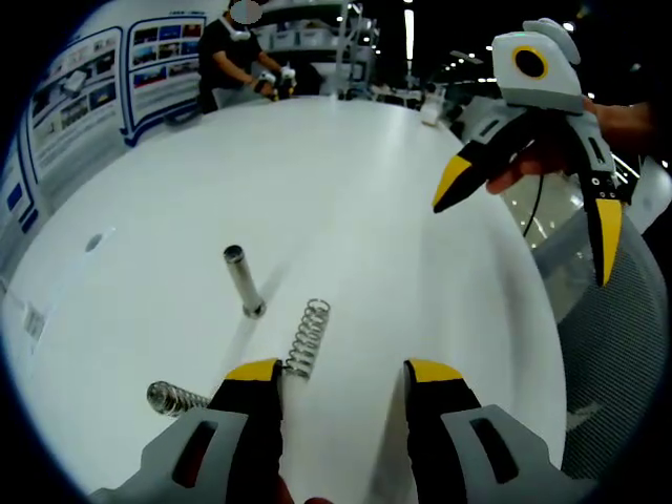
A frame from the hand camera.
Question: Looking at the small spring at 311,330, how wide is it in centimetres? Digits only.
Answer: 1.6

